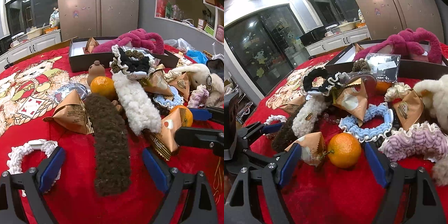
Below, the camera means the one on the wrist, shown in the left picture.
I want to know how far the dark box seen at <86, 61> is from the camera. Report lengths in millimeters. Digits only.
204

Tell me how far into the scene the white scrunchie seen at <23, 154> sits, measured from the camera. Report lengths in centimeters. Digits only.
9

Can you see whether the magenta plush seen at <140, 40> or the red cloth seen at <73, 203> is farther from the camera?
magenta plush

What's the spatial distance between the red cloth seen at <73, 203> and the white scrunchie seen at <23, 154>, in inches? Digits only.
3

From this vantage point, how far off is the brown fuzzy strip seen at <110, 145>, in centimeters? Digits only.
9

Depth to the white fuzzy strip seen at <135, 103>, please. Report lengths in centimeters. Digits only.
10

